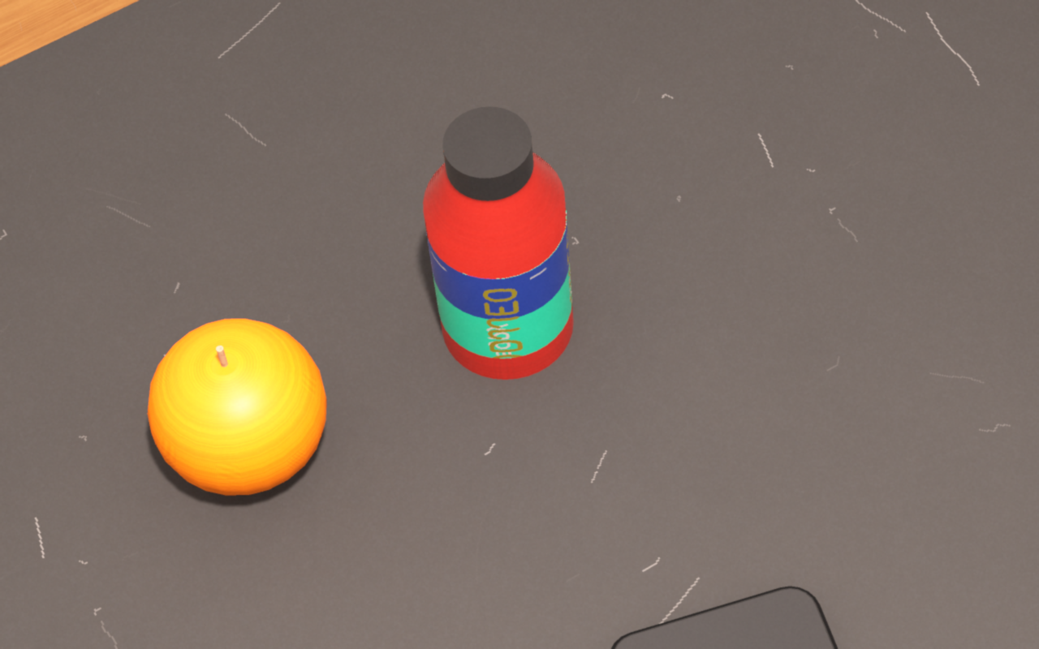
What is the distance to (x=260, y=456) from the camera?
2.694 ft

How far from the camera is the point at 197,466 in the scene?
0.825m

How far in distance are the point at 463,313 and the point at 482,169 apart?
0.245 feet

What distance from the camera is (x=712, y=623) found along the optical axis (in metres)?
0.813

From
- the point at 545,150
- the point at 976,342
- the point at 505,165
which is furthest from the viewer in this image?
the point at 545,150

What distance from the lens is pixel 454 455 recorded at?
864 mm

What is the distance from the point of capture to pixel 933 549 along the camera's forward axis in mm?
832

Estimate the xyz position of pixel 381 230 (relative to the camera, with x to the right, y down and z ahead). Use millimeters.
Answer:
(-53, -36, 919)

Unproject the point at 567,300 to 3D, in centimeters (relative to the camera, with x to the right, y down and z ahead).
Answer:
(1.8, -0.9, 86.6)

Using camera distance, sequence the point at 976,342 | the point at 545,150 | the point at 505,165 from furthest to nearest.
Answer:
1. the point at 545,150
2. the point at 976,342
3. the point at 505,165

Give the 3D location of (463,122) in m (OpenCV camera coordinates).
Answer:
(-0.019, -0.068, 0.803)

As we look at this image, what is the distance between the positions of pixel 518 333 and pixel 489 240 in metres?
0.055

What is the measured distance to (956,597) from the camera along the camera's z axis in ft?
2.697

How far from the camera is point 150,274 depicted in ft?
3.000

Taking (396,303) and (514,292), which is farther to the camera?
(396,303)

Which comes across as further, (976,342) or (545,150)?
(545,150)

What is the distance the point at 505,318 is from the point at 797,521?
12.6 centimetres

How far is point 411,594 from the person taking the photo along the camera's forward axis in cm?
83.5

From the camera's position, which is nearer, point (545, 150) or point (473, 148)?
point (473, 148)

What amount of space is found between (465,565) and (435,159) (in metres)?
0.179

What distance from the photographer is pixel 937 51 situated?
0.951 metres

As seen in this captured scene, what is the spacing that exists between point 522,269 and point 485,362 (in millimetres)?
61

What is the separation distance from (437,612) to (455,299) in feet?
0.362
